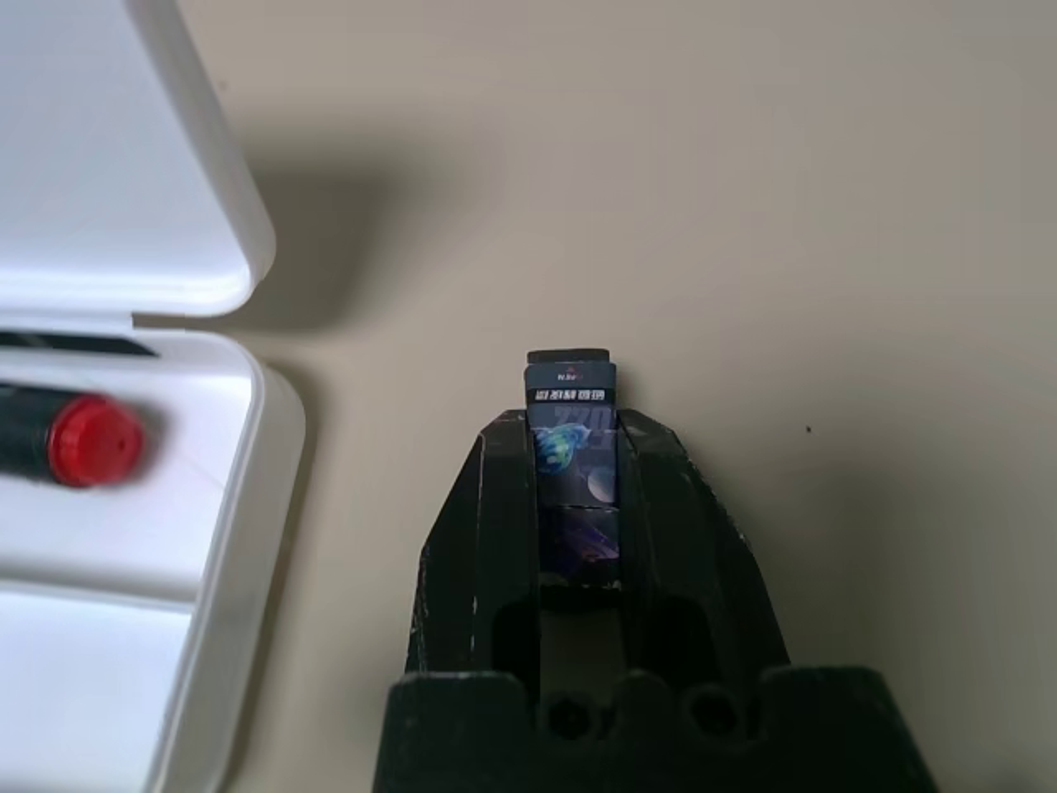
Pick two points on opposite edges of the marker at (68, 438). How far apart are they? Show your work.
True span ≈ 1.6 cm
Edges: (63, 484), (74, 392)
Span in the image = √((74 − 63)² + (484 − 392)²) = 93 px
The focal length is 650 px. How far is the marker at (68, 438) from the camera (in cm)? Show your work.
Distance from the camera = focal length × true span ÷ span in the image = 650 × 1.6 ÷ 93 = 11.2 cm
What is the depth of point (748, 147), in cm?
14.0
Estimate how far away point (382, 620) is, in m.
0.108
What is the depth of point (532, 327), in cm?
12.8
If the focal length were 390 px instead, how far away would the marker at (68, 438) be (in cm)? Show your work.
Distance from the camera = focal length × true span ÷ span in the image = 390 × 1.6 ÷ 93 = 6.7 cm
